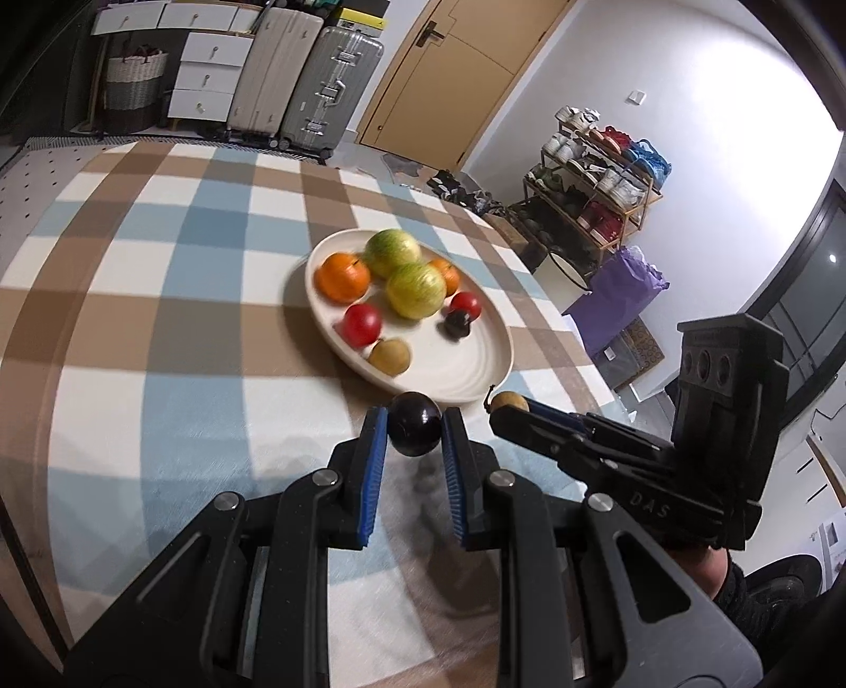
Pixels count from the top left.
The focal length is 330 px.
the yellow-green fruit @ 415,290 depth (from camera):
26.2 cm
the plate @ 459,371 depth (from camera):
28.2 cm
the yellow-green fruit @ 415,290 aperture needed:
5.1 cm
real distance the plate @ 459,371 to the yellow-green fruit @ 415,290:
8.1 cm
